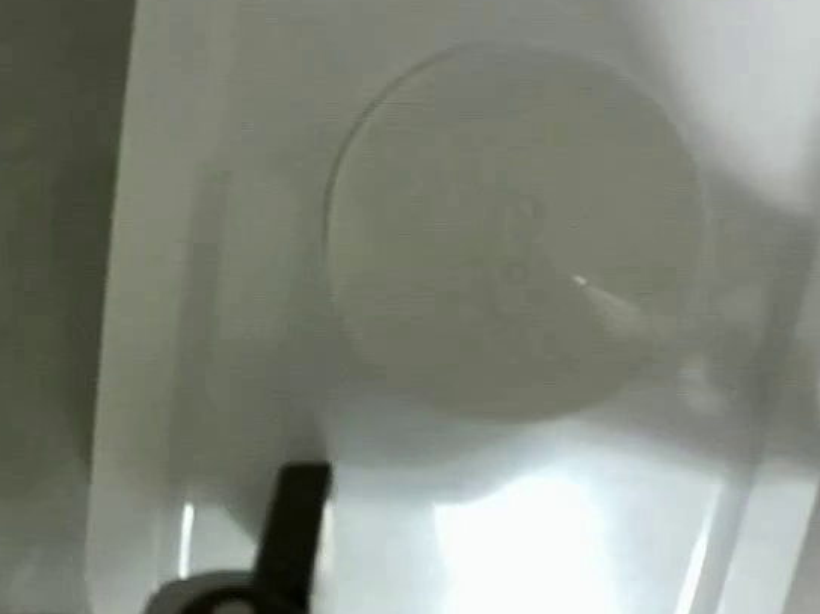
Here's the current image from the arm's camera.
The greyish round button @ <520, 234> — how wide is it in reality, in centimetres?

6.3 cm

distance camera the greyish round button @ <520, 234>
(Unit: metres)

0.177 m

